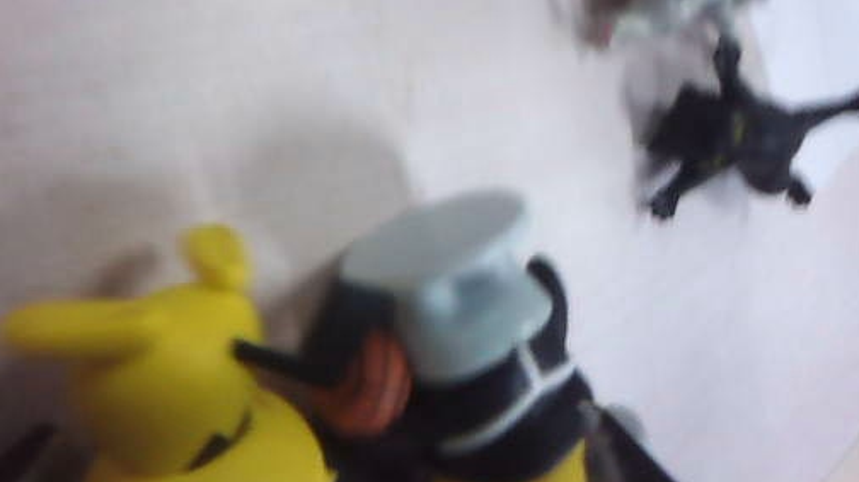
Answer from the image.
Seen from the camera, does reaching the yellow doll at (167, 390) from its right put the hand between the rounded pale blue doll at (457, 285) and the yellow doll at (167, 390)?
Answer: yes
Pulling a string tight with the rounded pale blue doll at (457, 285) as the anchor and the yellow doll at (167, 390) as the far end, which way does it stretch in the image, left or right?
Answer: left
